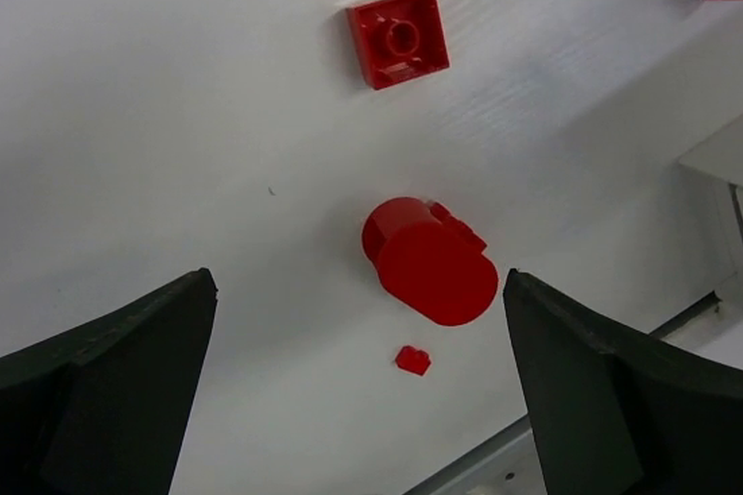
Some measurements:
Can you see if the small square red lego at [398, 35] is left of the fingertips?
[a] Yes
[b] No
[b] No
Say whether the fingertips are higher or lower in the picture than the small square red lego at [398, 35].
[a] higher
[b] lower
[b] lower
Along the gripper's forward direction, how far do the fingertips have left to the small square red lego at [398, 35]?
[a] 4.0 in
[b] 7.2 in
[a] 4.0 in
